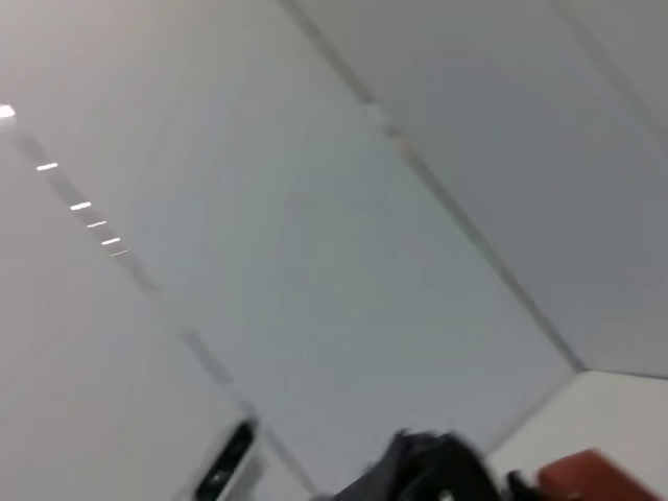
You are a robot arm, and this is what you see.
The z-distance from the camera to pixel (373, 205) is 910 millimetres.
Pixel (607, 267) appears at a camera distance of 724 millimetres.
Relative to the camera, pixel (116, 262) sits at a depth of 836 millimetres.
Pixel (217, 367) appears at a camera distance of 853 millimetres.
